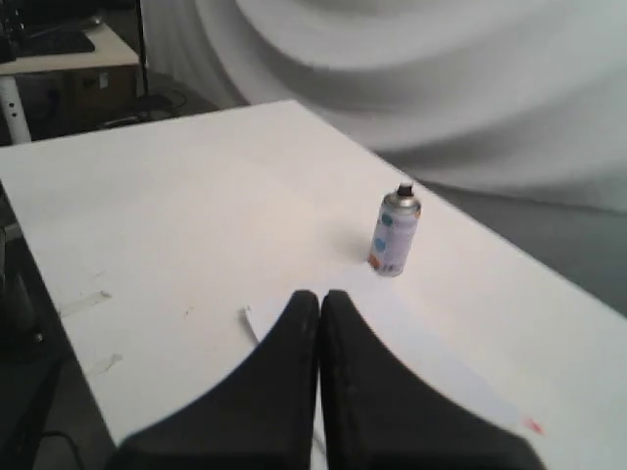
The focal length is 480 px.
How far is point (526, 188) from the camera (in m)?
1.11
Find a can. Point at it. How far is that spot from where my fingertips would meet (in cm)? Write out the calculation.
Where the fingertips would meet: pixel (318, 351), depth ≈ 12.0 cm
Can: pixel (399, 214), depth ≈ 70.8 cm
Forward = object depth - fingertip depth = 70.8 - 12.0 = 58.8 cm
Right of the fingertips ≈ 12.6 cm
Down from the fingertips ≈ -3.5 cm
Distance = √(forward² + right² + down²) = √(58.8² + 12.6² + (-3.5)²) = 60.2 cm
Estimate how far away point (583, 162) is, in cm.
98.7
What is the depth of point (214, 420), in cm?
6.1
